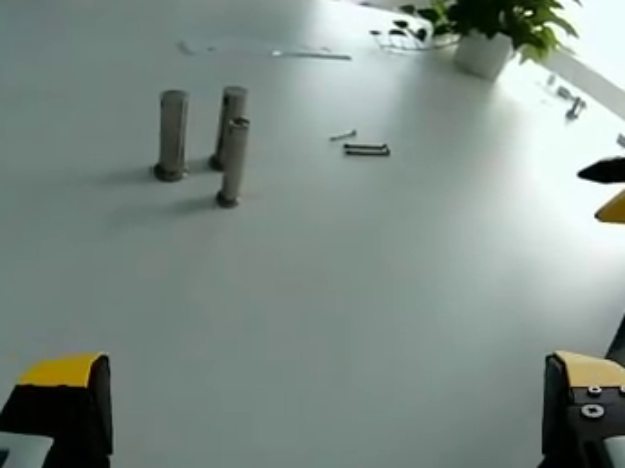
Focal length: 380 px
**Relative to the camera, is the surface at (582,183) farther off than the metal pins at (235,163)? Yes or no?**
yes

**How far does the camera sit from the surface at (392,111)? (Unit: millimetres) Reply in plain English.**
The distance from the camera to the surface at (392,111) is 479 mm.

**Please identify which of the surface at (531,190) and the surface at (71,98) is nearest the camera. Reply in plain English.**
In this photo, of the surface at (531,190) and the surface at (71,98), the one closer to the camera is the surface at (71,98).

**Tell me how far it is between the surface at (582,183) and the surface at (560,275). (Unit: millimetres) Reply in plain English.**
The 3D distance between the surface at (582,183) and the surface at (560,275) comes to 304 mm.

**Could you estimate how far the surface at (477,275) is from the camera? (Unit: millimetres) Reply in plain English.**
The camera sees the surface at (477,275) at a depth of 277 mm.

**Would the surface at (560,275) be more than 500 mm from the camera in this shot? Yes or no?**
no

**From where this photo was taken, how far away is the surface at (71,286)? (Unit: millimetres) Reply in plain English.**
Along the camera's viewing axis, the surface at (71,286) is 183 mm out.

